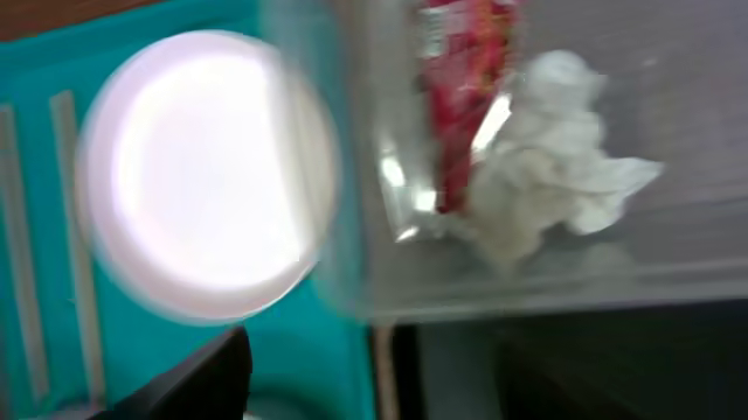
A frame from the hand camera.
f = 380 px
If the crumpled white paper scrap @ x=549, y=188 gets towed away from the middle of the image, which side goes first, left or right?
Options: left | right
right

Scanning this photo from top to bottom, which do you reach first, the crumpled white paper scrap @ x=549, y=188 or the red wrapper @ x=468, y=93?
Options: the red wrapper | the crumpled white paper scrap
the red wrapper

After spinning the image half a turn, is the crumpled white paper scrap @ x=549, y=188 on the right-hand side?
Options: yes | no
no

